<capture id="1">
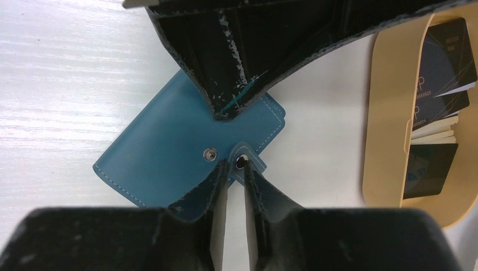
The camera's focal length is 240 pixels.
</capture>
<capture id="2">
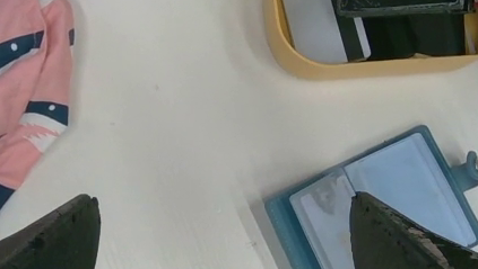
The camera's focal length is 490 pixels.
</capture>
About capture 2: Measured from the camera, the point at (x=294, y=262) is 34 centimeters away.
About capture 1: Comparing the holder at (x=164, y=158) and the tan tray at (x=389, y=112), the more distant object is the tan tray.
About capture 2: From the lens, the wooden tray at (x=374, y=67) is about 37 centimeters away.
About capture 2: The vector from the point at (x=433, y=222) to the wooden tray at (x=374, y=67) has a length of 13 centimeters.
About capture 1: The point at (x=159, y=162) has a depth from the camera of 15 centimeters.
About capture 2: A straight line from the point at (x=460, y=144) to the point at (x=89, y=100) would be 30 centimeters long.
